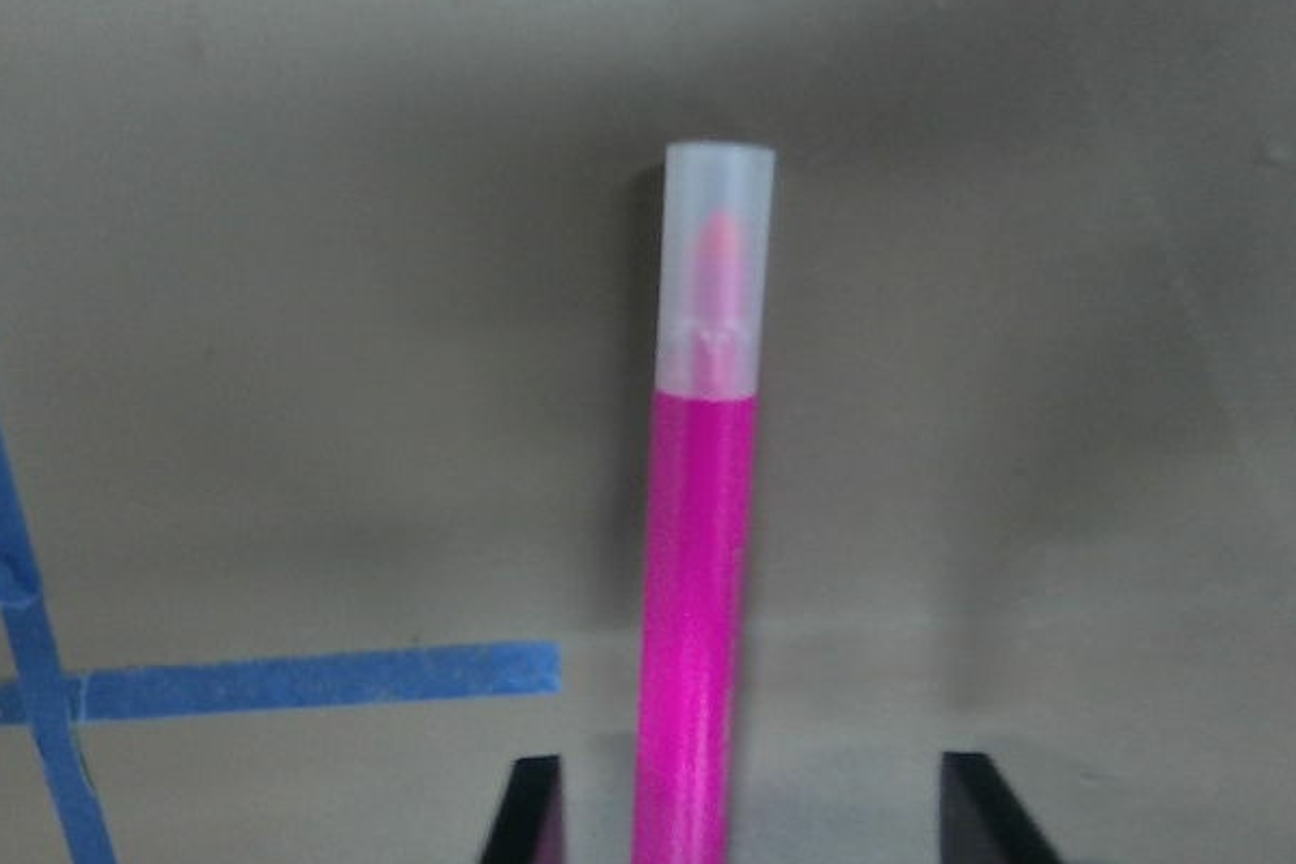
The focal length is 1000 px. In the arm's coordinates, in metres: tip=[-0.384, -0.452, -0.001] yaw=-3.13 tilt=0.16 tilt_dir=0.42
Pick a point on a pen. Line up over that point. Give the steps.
Pen: pixel (716, 180)
Spot straight below the gripper: (754, 764)
Error right in the picture ≈ -0.004 m
Error up in the picture ≈ 0.096 m
Picture right, in the arm's axes = (cos(yaw), sin(yaw)) = (cos(-3.13), sin(-3.13)) = (-1.000, -0.012)
Picture up, in the arm's axes = (-sin(yaw), cos(yaw)) = (0.012, -1.000)
Move = error right × picture right + error up × picture up = -0.004 × (-1.000, -0.012) + 0.096 × (0.012, -1.000) = (0.005, -0.096) m
Target = tip + move = (-0.384, -0.452) + (0.005, -0.096) = (-0.379, -0.548) m
Length of the move = √(0.005² + (-0.096)²) = 0.096 m
Lined up already (within 0.02 m)? 0.096 ≥ 0.02, so no
